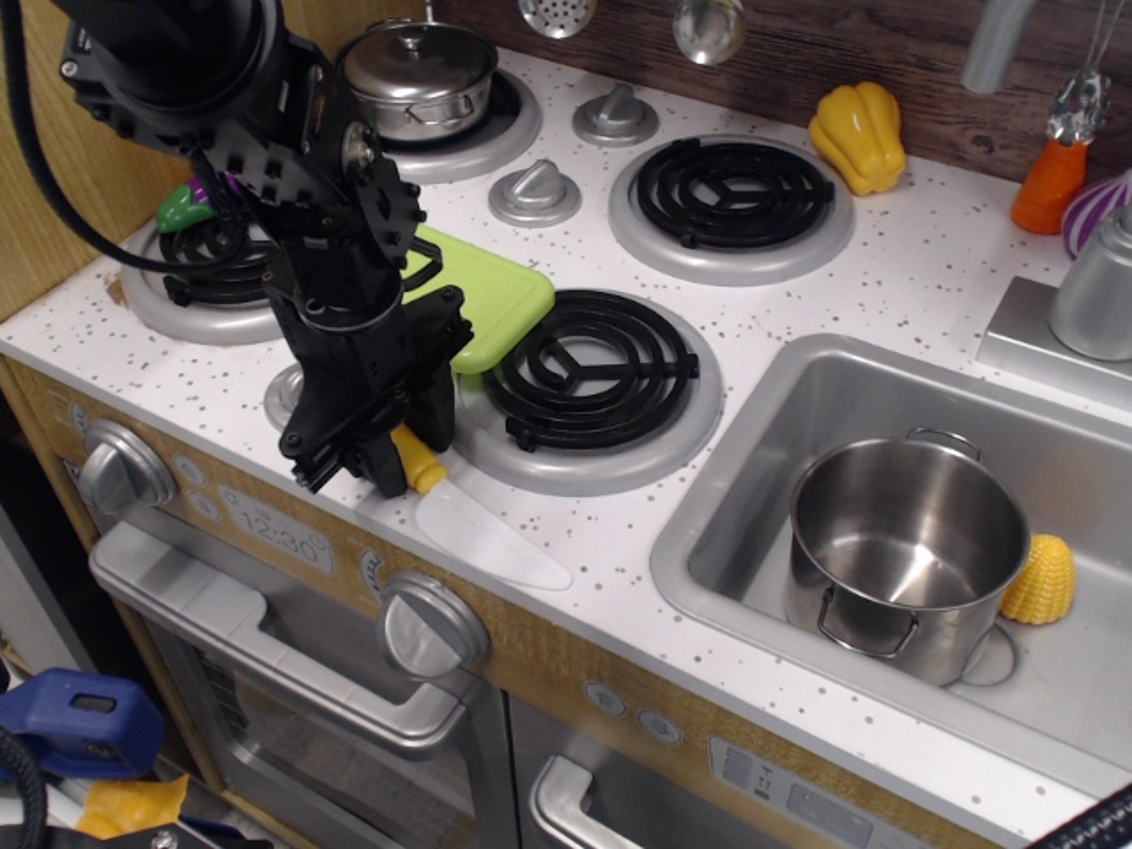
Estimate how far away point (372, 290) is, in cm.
38.0
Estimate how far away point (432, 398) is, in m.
0.45
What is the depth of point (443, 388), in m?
0.45
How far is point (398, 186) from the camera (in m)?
0.37
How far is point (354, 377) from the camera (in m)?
0.41
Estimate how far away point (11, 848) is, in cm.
26.1
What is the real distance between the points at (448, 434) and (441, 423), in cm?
1.1
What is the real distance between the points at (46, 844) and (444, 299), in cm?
25.4
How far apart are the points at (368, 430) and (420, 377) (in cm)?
3.4
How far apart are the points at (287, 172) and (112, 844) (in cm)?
18.7
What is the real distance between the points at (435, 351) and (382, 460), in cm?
5.1
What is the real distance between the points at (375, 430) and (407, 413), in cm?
5.3
